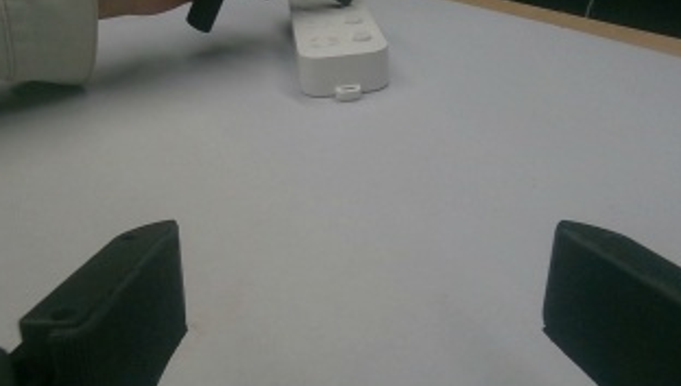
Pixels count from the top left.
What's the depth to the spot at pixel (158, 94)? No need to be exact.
374 mm
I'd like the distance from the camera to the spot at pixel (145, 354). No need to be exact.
76 mm
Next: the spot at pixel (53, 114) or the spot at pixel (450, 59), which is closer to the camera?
The spot at pixel (53, 114)
